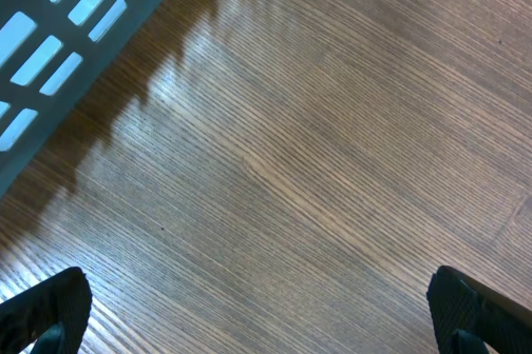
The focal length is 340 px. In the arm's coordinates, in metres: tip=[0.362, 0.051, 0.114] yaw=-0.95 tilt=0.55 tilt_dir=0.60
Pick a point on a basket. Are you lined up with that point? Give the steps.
Basket: at (26, 33)
Where the gripper would land: (258, 235)
Error right in the image ≈ -0.094 m
Error up in the image ≈ 0.089 m
Image right, in the arm's axes = (cos(yaw), sin(yaw)) = (cos(-0.95), sin(-0.95)) = (0.582, -0.813)
Image up, in the arm's axes = (-sin(yaw), cos(yaw)) = (0.813, 0.582)
Move = error right × image right + error up × image up = -0.094 × (0.582, -0.813) + 0.089 × (0.813, 0.582) = (0.018, 0.128) m
New position = tip + move = (0.362, 0.051) + (0.018, 0.128) = (0.380, 0.179) m
Length of the move = √(0.018² + 0.128²) = 0.129 m
Lined up (within 0.02 m)? 0.129 ≥ 0.02, so no
